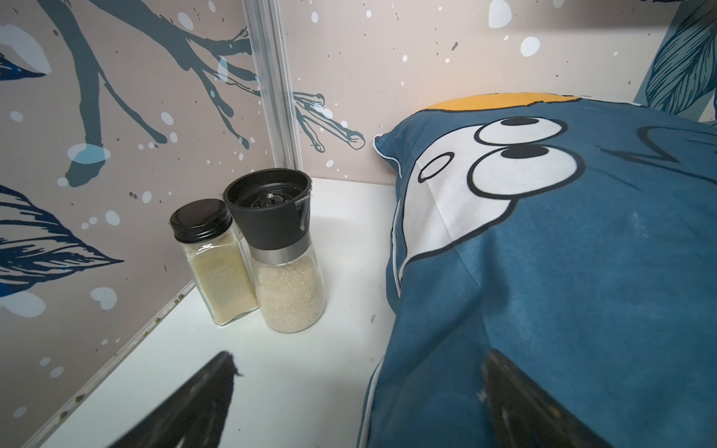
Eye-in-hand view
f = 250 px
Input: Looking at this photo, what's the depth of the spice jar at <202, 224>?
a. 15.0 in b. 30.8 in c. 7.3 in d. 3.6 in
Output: c
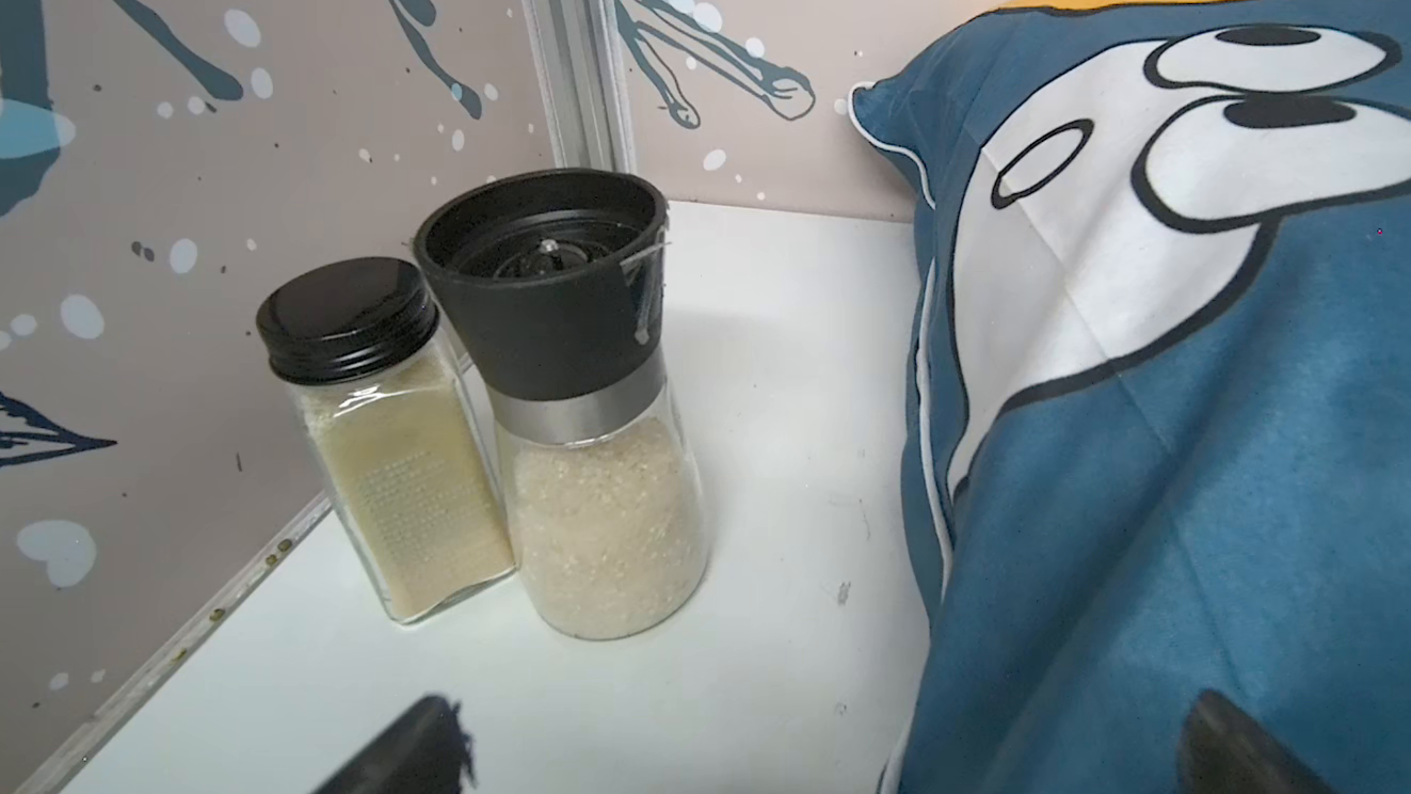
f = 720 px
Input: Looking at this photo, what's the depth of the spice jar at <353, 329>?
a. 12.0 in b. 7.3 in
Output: b
